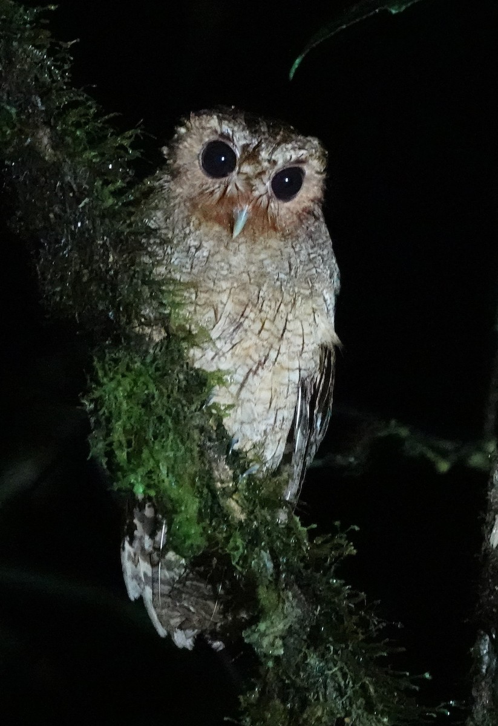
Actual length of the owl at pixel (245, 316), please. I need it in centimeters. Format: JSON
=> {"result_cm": 26.0}
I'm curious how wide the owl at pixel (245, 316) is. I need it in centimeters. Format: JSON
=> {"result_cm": 8.8}
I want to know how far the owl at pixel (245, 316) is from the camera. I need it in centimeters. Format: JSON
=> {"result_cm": 37.0}
